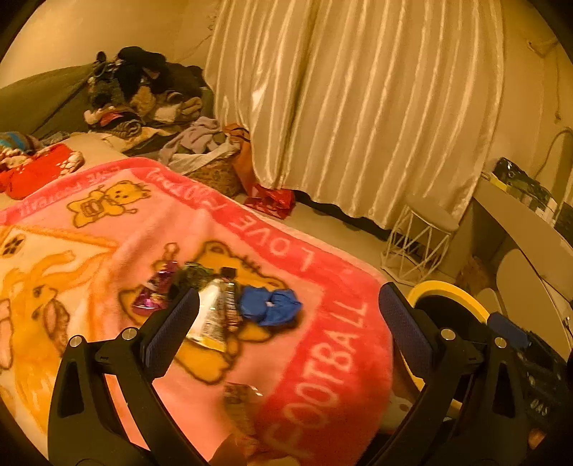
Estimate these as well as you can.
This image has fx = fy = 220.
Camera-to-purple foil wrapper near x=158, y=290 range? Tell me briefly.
Around 21.2 cm.
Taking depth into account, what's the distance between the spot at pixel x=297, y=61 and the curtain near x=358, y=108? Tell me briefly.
Best guess: 48.7 cm.
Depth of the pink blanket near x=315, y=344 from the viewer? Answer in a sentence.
The depth is 23.5 cm.
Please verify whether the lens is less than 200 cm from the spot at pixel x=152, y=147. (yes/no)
yes
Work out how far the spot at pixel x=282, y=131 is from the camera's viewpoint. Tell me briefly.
132.1 cm from the camera.
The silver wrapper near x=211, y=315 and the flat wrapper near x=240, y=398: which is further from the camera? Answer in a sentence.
I think the silver wrapper.
